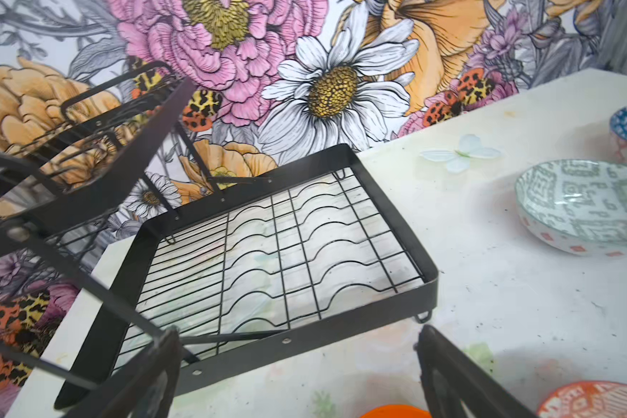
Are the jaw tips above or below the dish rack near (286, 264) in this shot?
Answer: below
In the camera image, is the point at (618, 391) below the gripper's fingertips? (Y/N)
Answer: Y
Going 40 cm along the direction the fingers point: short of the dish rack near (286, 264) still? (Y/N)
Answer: N
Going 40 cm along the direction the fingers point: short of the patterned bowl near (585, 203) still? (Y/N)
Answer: N
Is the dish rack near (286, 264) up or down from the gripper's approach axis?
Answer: down
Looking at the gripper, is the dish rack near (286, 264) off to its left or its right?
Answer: left
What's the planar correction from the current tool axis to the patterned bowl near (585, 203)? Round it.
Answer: right by 33 cm; down by 4 cm
